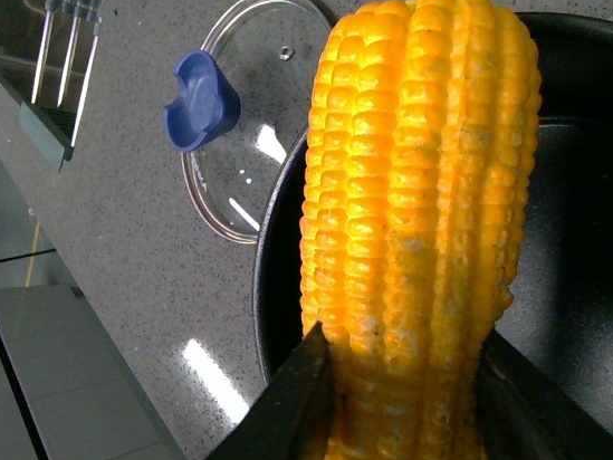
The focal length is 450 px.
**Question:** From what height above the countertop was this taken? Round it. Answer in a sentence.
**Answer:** The camera is 20 centimeters above the countertop.

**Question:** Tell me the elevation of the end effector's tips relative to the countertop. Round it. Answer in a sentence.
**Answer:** The tool tip's height over the countertop is 11 centimeters.

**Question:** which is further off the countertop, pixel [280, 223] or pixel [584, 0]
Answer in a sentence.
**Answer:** The one that's higher is pixel [280, 223].

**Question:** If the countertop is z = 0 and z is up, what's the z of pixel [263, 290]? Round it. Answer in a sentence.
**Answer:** Relative to the countertop, the height of pixel [263, 290] is 8 centimeters.

